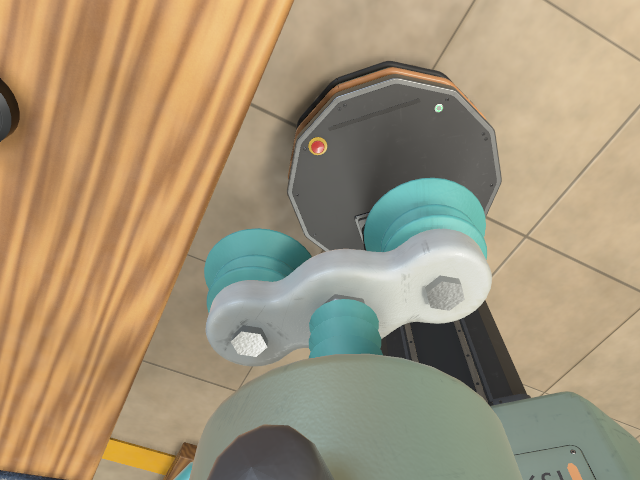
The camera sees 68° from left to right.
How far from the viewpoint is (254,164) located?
1494mm

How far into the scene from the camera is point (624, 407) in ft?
6.941

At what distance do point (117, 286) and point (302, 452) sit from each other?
31.38 inches

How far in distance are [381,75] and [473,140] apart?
280 mm

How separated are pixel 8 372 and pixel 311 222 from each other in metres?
0.763

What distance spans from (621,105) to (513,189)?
374 millimetres

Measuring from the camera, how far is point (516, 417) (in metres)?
0.486

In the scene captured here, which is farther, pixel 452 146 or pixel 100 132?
pixel 452 146

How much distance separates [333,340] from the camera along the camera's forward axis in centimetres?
9.6

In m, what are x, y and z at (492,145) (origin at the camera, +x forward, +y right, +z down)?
(1.188, 0.433, -0.237)

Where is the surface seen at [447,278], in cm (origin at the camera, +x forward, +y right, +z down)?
(10.6, 2.8, 0.9)

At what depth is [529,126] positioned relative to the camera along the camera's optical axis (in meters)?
1.422

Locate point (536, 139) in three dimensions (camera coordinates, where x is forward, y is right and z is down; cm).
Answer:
(144.3, 66.0, -30.6)

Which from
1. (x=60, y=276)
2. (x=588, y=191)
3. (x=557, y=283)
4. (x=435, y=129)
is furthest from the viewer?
(x=557, y=283)

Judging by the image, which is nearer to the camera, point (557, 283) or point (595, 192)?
point (595, 192)

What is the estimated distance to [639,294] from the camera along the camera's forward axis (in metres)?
1.767

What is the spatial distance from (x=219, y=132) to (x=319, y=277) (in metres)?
0.558

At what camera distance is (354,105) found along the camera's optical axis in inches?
44.67

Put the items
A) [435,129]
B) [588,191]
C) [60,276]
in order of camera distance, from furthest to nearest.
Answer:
[588,191], [435,129], [60,276]

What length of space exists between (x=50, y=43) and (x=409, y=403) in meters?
0.661

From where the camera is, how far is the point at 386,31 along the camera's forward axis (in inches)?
50.45

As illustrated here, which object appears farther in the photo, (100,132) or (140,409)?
(140,409)

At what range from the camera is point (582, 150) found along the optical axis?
1.462 m
